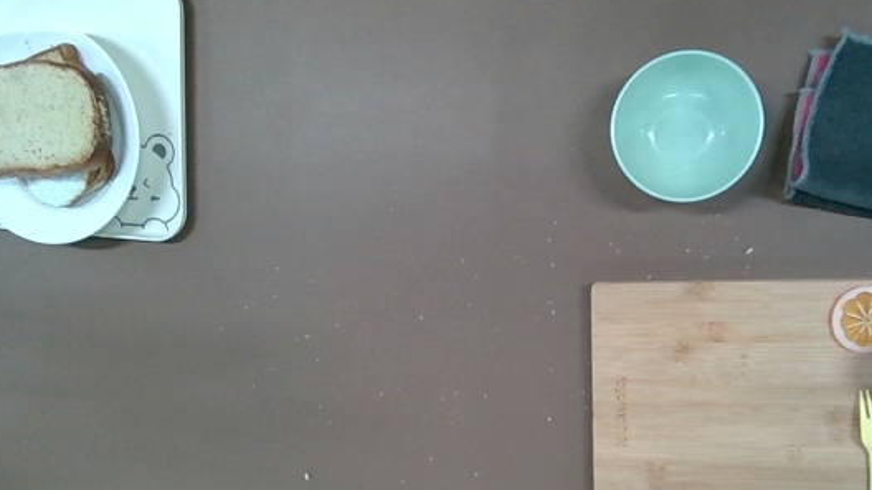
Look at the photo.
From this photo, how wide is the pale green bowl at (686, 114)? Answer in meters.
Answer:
0.12 m
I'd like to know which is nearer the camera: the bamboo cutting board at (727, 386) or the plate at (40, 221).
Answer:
the bamboo cutting board
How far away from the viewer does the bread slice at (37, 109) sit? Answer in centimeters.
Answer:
64 cm
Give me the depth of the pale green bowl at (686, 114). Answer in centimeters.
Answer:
55 cm
